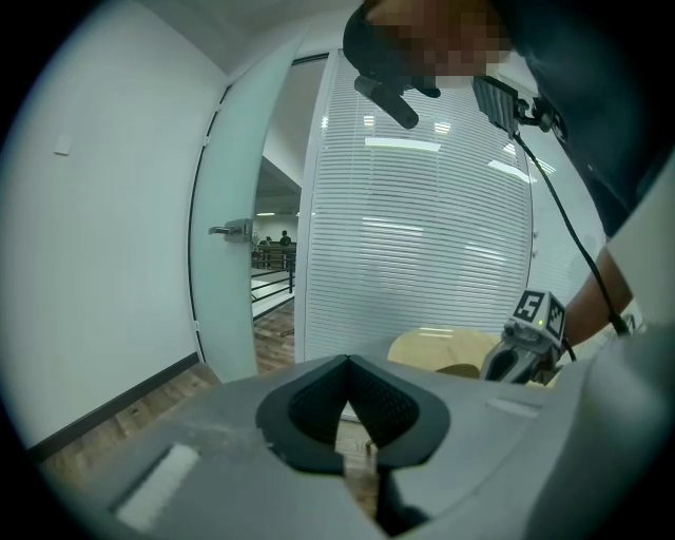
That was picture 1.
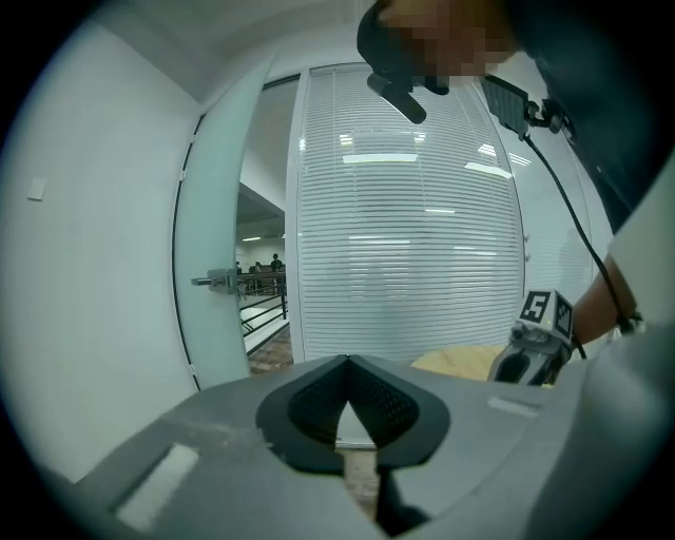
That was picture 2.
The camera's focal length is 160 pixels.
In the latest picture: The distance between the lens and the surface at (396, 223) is sixty-one centimetres.
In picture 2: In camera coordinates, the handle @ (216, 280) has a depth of forty centimetres.
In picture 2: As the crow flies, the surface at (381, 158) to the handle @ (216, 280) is seventy-eight centimetres.
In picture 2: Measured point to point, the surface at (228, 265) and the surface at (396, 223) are sixty-one centimetres apart.
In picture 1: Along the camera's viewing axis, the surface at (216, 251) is fifty-nine centimetres out.
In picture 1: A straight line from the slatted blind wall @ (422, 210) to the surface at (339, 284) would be forty-seven centimetres long.
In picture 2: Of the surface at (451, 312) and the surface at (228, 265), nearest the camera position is the surface at (228, 265).
